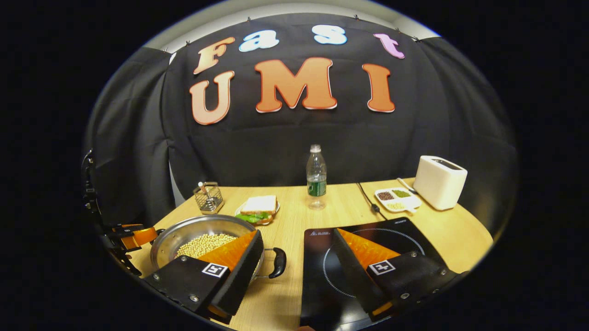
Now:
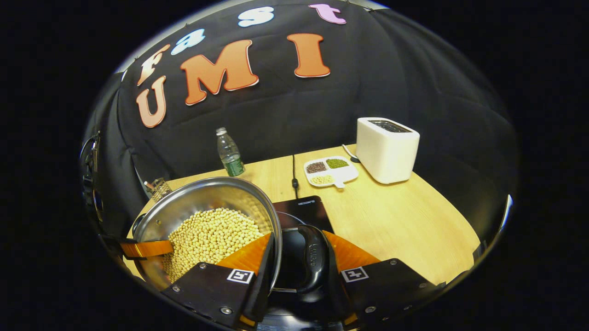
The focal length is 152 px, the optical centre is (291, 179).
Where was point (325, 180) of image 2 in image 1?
[398, 206]
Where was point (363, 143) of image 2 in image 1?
[423, 177]
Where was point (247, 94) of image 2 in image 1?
[322, 116]
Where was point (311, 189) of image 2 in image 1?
[387, 213]
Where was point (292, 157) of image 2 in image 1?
[358, 185]
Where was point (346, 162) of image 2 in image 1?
[408, 193]
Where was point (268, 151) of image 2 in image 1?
[331, 175]
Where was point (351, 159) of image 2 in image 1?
[410, 191]
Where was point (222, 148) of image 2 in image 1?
[313, 166]
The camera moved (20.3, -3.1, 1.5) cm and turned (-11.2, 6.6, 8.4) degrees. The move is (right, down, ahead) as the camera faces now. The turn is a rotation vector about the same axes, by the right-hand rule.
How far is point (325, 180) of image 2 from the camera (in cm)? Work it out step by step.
In image 1: (398, 206)
Lens distortion: too large to triangulate
Estimated depth: about 40.9 cm
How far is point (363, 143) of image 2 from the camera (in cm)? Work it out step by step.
In image 1: (423, 177)
Lens distortion: too large to triangulate
Estimated depth: about 41.2 cm
